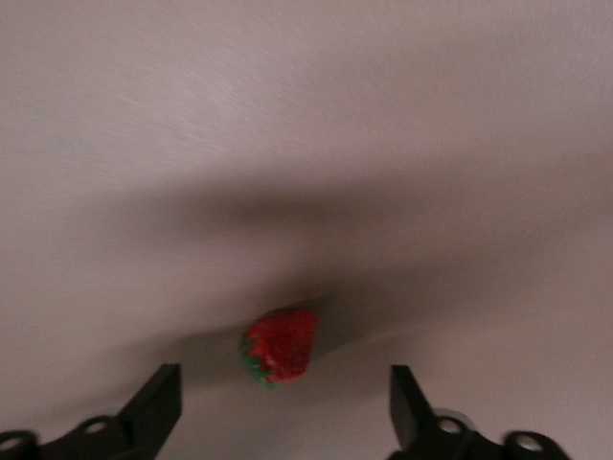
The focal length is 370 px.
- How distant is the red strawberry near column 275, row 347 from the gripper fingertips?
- 1.5 centimeters
